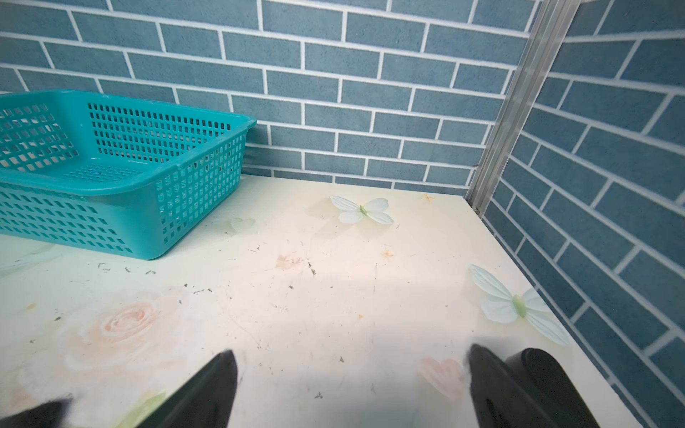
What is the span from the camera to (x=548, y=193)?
14.02 inches

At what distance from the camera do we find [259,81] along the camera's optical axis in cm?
40.2

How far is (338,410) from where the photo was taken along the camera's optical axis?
180mm

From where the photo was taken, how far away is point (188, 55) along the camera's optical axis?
386 mm

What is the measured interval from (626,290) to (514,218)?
0.586 feet

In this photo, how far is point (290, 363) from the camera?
202 millimetres

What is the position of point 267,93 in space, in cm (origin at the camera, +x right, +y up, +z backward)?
(-13.1, 20.2, -41.1)

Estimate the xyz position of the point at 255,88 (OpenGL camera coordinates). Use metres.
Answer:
(-0.149, 0.208, -0.407)

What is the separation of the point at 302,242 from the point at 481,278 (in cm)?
23.8

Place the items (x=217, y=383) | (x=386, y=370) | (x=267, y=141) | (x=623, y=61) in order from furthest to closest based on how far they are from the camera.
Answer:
(x=267, y=141)
(x=623, y=61)
(x=386, y=370)
(x=217, y=383)

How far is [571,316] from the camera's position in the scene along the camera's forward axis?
0.31m

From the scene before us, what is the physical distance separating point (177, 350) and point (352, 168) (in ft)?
1.24

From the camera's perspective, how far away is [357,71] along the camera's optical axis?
0.39m

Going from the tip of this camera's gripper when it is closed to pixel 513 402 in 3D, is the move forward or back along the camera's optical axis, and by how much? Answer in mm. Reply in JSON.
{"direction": "back", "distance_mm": 27}

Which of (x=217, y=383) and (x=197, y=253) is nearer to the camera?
(x=217, y=383)

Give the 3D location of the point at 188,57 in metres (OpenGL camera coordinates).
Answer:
(-0.251, 0.244, -0.388)

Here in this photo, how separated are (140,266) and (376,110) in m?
0.40

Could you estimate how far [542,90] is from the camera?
1.224 ft

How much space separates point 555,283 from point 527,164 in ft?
0.58

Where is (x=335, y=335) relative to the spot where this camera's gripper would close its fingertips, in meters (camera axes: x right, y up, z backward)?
(-0.008, -0.051, -0.131)

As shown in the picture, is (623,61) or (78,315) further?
(623,61)

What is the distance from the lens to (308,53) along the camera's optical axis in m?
0.38

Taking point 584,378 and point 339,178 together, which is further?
point 339,178

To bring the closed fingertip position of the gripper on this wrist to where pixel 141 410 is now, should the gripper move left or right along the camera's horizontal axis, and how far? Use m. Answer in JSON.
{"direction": "left", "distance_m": 0.141}

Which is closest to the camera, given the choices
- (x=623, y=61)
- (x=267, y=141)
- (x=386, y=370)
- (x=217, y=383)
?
(x=217, y=383)

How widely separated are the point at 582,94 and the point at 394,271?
0.33 meters

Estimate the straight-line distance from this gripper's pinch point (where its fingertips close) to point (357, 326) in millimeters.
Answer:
150
